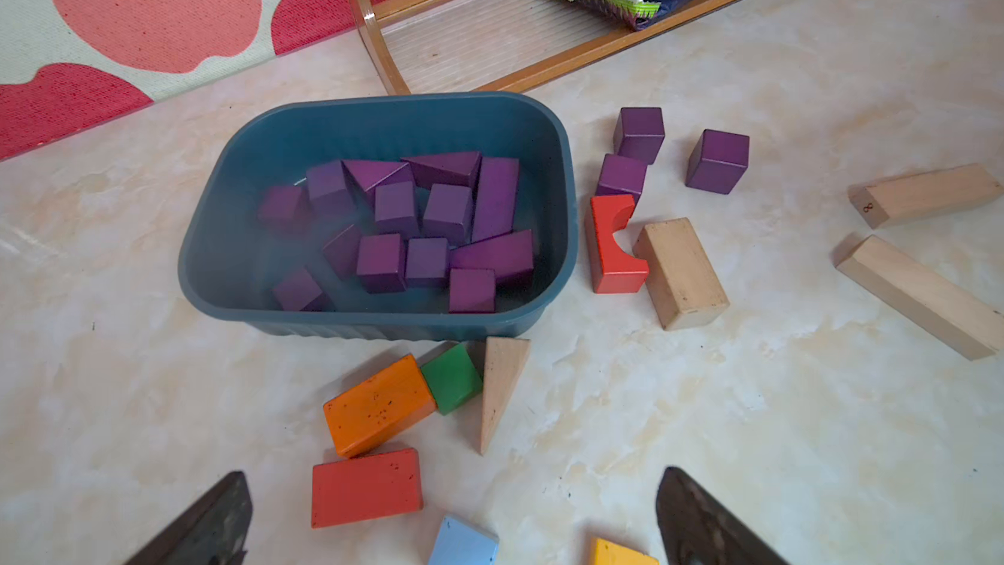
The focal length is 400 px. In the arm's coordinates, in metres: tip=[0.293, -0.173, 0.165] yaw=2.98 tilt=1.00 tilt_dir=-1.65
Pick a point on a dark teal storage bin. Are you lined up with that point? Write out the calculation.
Dark teal storage bin: pixel (237, 258)
Where the gripper would land if it went straight down: (483, 498)
Gap right in the picture ≈ -0.171 m
Gap up in the picture ≈ 0.143 m
Picture right, in the arm's axes = (cos(yaw), sin(yaw)) = (cos(2.98), sin(2.98)) = (-0.987, 0.161)
Picture up, in the arm's axes = (-sin(yaw), cos(yaw)) = (-0.161, -0.987)
Move = gap right * picture right + gap up * picture up = -0.171 * (-0.987, 0.161) + 0.143 * (-0.161, -0.987) = (0.146, -0.169) m
New position = tip + move = (0.293, -0.173) + (0.146, -0.169) = (0.439, -0.342) m
Length of the move = sqrt(0.146^2 + (-0.169)^2) = 0.223 m
Lined up (within 0.02 m)? 0.223 >= 0.02, so no
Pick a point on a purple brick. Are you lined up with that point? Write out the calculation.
Purple brick: pixel (716, 163)
Where the gripper would land if it went straight down: (483, 498)
Gap right in the picture ≈ 0.172 m
Gap up in the picture ≈ 0.189 m
Picture right, in the arm's axes = (cos(yaw), sin(yaw)) = (cos(2.98), sin(2.98)) = (-0.987, 0.161)
Picture up, in the arm's axes = (-sin(yaw), cos(yaw)) = (-0.161, -0.987)
Move = gap right * picture right + gap up * picture up = 0.172 * (-0.987, 0.161) + 0.189 * (-0.161, -0.987) = (-0.200, -0.159) m
New position = tip + move = (0.293, -0.173) + (-0.200, -0.159) = (0.093, -0.332) m
Length of the move = sqrt((-0.200)^2 + (-0.159)^2) = 0.256 m
Lined up (within 0.02 m)? 0.256 >= 0.02, so no
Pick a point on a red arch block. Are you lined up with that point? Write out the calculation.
Red arch block: pixel (617, 271)
Where the gripper would land if it went straight down: (483, 498)
Gap right in the picture ≈ 0.091 m
Gap up in the picture ≈ 0.115 m
Picture right, in the arm's axes = (cos(yaw), sin(yaw)) = (cos(2.98), sin(2.98)) = (-0.987, 0.161)
Picture up, in the arm's axes = (-sin(yaw), cos(yaw)) = (-0.161, -0.987)
Move = gap right * picture right + gap up * picture up = 0.091 * (-0.987, 0.161) + 0.115 * (-0.161, -0.987) = (-0.108, -0.099) m
New position = tip + move = (0.293, -0.173) + (-0.108, -0.099) = (0.185, -0.272) m
Length of the move = sqrt((-0.108)^2 + (-0.099)^2) = 0.147 m
Lined up (within 0.02 m)? 0.147 >= 0.02, so no
